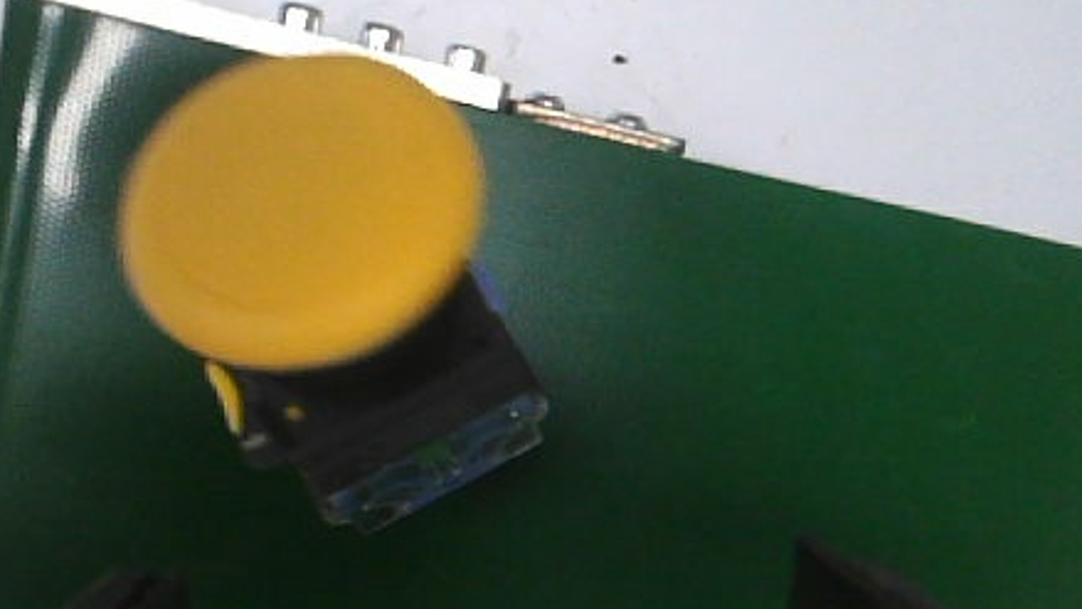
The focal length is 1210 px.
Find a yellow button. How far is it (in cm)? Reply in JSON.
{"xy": [301, 200], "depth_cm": 11.5}
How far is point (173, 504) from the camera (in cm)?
20.0
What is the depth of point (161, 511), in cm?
20.0
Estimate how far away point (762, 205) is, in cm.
21.1
